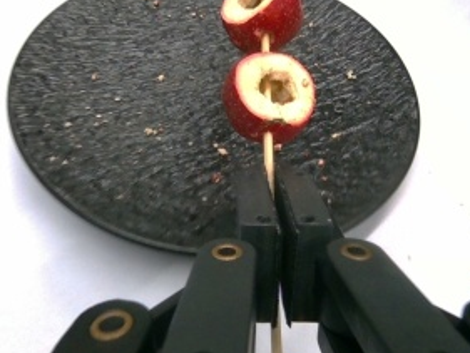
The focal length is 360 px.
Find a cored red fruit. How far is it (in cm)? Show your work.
Location: (275, 112)
Edges: (223, 97), (315, 97)
Size in pixels = 315 - 223 = 92 px
Real size ~ 2.5 cm
Depth = focal length * real size / size in pixels = 360 * 2.5 / 92 = 9.8 cm
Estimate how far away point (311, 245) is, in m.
0.075
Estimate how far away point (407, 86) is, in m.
0.197
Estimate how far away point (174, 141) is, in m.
0.177
